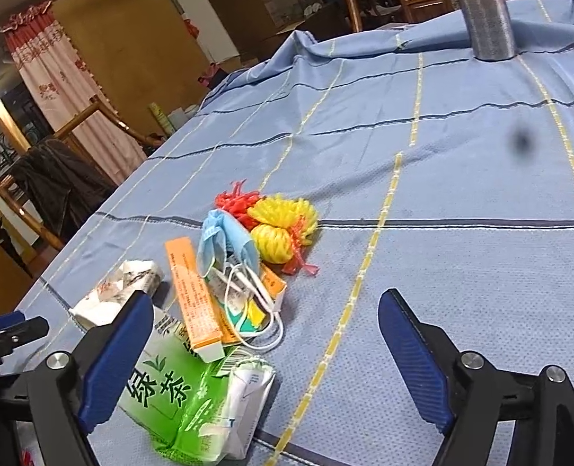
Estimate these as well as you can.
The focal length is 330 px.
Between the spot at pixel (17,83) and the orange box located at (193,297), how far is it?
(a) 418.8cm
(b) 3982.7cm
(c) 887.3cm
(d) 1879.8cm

(a) 418.8cm

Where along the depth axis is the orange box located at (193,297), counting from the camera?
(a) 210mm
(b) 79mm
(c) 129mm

(a) 210mm

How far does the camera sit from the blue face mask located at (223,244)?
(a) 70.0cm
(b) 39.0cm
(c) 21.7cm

(c) 21.7cm

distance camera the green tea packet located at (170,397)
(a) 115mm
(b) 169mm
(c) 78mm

(b) 169mm

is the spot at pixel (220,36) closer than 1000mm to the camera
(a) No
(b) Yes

(a) No

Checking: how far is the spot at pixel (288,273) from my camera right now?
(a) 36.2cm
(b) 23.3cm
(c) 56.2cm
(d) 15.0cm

(b) 23.3cm

